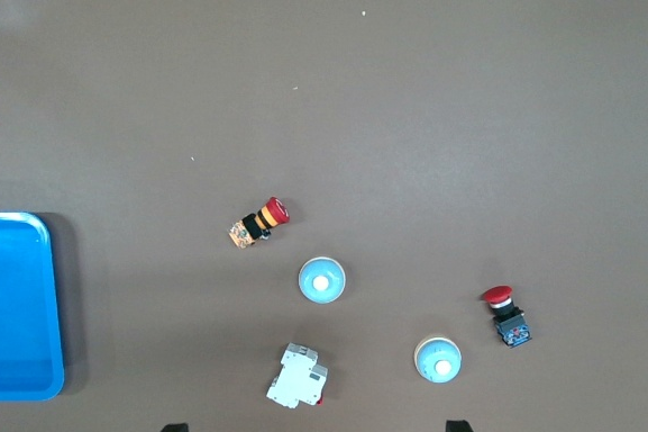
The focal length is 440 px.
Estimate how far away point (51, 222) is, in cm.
60.1
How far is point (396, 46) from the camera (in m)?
0.558
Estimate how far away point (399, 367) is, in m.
0.619
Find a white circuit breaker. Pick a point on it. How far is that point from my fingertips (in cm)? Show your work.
Where the fingertips would meet: at (317, 430), depth ≈ 16.4 cm
White circuit breaker: at (300, 381), depth ≈ 58.6 cm
Forward = object depth - fingertip depth = 58.6 - 16.4 = 42.2 cm
Right of the fingertips ≈ -5.1 cm
Down from the fingertips ≈ 8.9 cm
Distance = sqrt(forward^2 + right^2 + down^2) = sqrt(42.2^2 + (-5.1)^2 + 8.9^2) = 43.4 cm
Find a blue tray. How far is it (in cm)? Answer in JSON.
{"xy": [23, 342], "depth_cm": 62.5}
